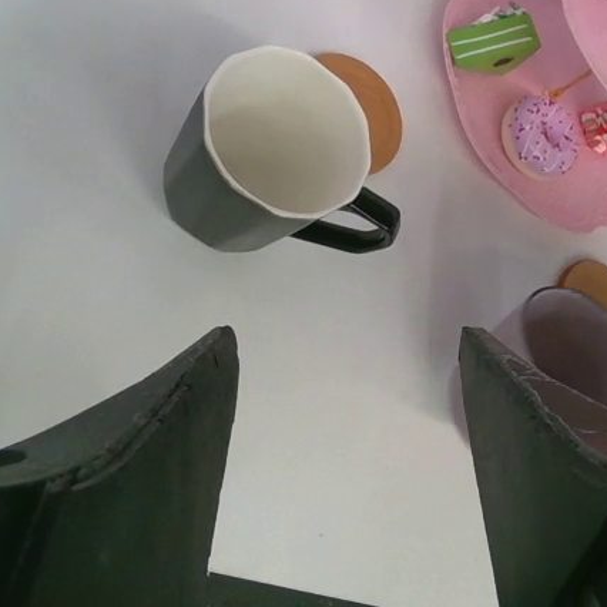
What's the lateral misalignment of the coaster at [375, 94] relative to the jaws in cm?
right 1.7 centimeters
Along the gripper's pointing direction, how far is the fingertip plane from the coaster at [375, 94] in cm?
29.7 centimeters
